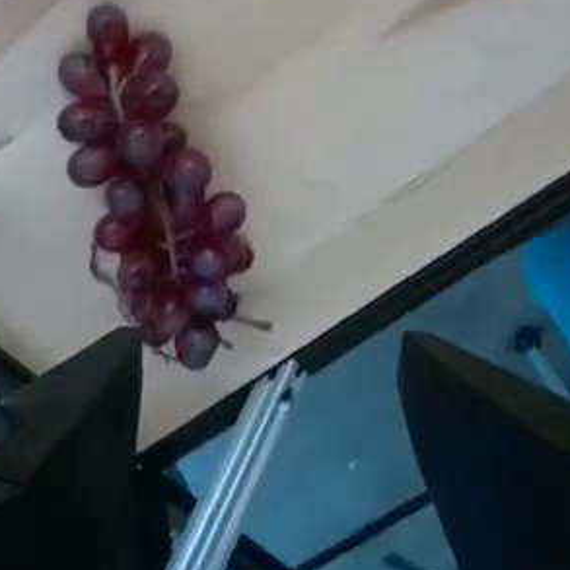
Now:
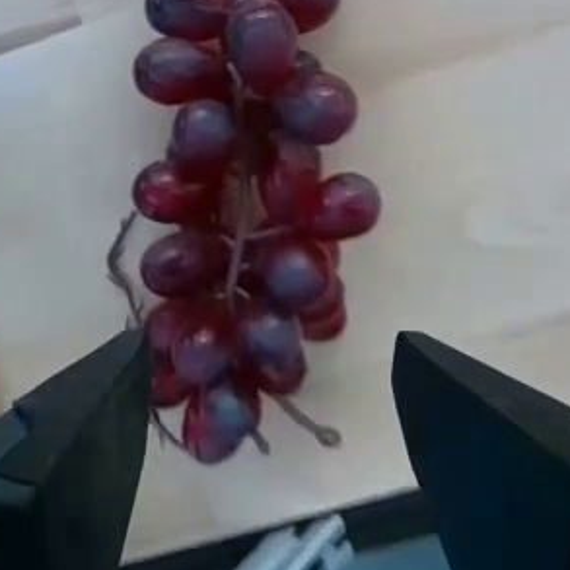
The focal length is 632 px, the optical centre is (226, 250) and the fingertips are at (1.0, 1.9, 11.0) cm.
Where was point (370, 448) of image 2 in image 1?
[294, 317]
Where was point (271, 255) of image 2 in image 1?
[192, 253]
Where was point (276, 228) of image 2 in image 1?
[190, 231]
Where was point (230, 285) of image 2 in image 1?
[174, 270]
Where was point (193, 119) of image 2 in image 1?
[117, 195]
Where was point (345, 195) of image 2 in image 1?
[223, 208]
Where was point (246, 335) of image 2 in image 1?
[192, 301]
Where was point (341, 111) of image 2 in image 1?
[202, 173]
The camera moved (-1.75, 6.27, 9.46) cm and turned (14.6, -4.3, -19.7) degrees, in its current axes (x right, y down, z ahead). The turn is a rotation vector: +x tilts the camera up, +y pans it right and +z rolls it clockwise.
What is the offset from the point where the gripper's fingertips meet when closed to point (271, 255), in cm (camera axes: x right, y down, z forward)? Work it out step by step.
In image 1: (192, 253)
Lens distortion: small
Without the rotation = (192, 253) rotated by (-14.6, 4.3, 19.7) degrees = (211, 411)
Parallax in y = 411 − 255 = 156 px
Pixels from centre = 411 − 250 = 161 px
Depth = (focal length × move down − pixels from centre × move ahead) ÷ parallax = (632 × 6.27 − 161 × 9.46) ÷ 156 = (3962.64 − 1523.06) ÷ 156 = 2439.58 ÷ 156 = 15.6 cm
Right of the camera = (x − centre x) × depth ÷ focal length = (271 − 226) × 15.6 ÷ 632 = 1.1 cm
Down from the camera = (y − centre y) × depth ÷ focal length = (255 − 250) × 15.6 ÷ 632 = 0.1 cm
From the fingertips = (right, down, depth) − fingertips = (1.1, 0.1, 15.6) − (1.0, 1.9, 11.0) = (0.1, -1.8, 4.6) cm
Would the fingertips close on that exact spot? no
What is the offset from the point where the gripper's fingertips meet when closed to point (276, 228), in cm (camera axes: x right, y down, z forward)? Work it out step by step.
In image 1: (190, 231)
Lens distortion: small
Without the rotation = (190, 231) rotated by (-14.6, 4.3, 19.7) degrees = (217, 388)
Parallax in y = 388 − 228 = 160 px
Pixels from centre = 388 − 250 = 138 px
Depth = (focal length × move down − pixels from centre × move ahead) ÷ parallax = (632 × 6.27 − 138 × 9.46) ÷ 160 = (3962.64 − 1305.48) ÷ 160 = 2657.16 ÷ 160 = 16.6 cm
Right of the camera = (x − centre x) × depth ÷ focal length = (276 − 226) × 16.6 ÷ 632 = 1.3 cm
Down from the camera = (y − centre y) × depth ÷ focal length = (228 − 250) × 16.6 ÷ 632 = -0.6 cm
From the fingertips = (right, down, depth) − fingertips = (1.3, -0.6, 16.6) − (1.0, 1.9, 11.0) = (0.3, -2.5, 5.6) cm
Would the fingertips close on that exact spot? no
